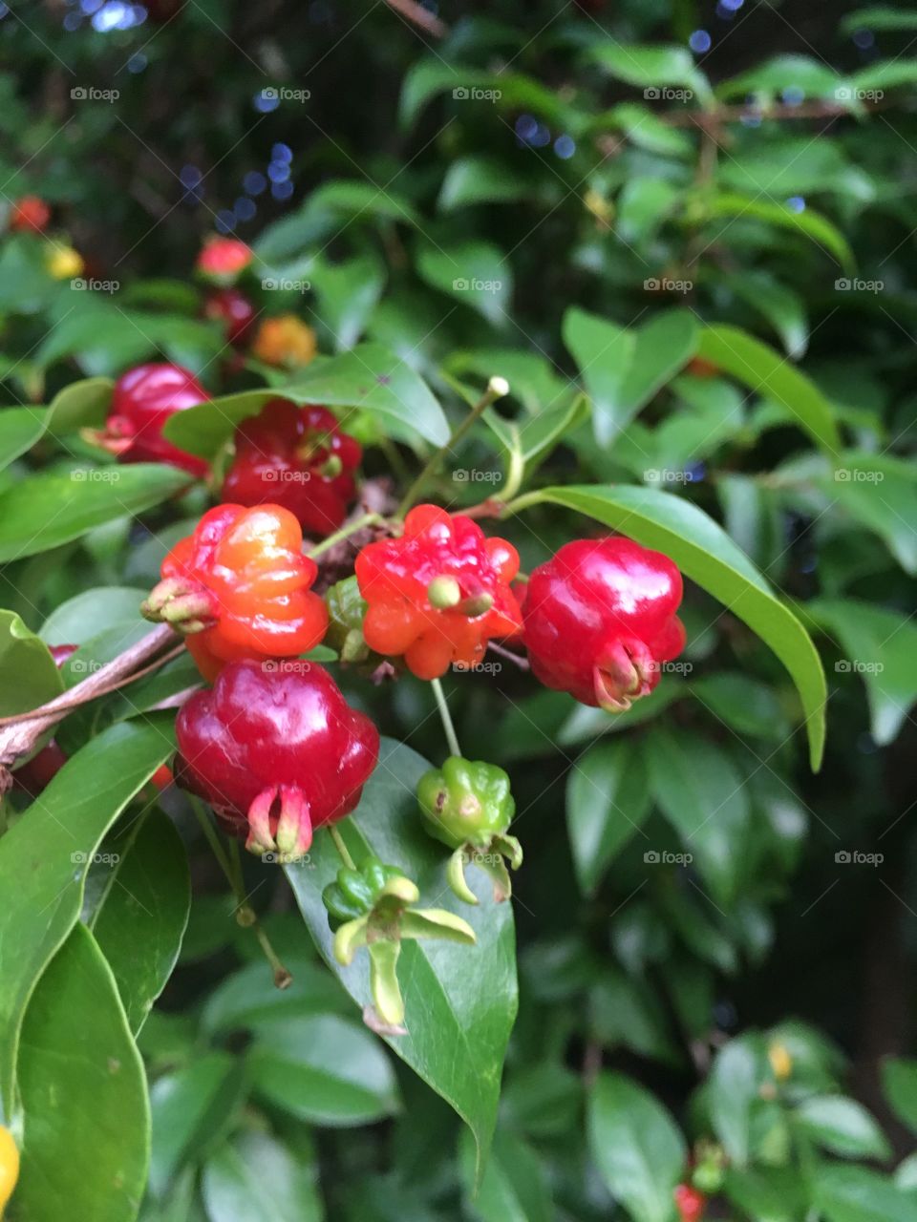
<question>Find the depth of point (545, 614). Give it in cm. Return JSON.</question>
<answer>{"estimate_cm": 15.7}</answer>
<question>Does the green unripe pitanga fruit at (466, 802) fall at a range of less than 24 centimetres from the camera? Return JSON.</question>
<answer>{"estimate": true}</answer>
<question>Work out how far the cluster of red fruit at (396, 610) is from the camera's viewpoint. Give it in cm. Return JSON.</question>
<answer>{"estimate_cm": 14.8}</answer>
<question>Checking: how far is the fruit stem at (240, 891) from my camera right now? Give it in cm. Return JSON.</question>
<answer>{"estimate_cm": 16.4}</answer>
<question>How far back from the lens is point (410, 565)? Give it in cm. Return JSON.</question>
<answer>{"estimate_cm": 14.8}</answer>
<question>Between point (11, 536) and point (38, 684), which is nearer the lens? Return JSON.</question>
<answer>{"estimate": "point (38, 684)"}</answer>
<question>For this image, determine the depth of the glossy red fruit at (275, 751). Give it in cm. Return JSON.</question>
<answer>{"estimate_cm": 14.3}</answer>
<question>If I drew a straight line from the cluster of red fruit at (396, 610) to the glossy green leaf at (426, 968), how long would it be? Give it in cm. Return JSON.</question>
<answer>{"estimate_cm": 4.5}</answer>
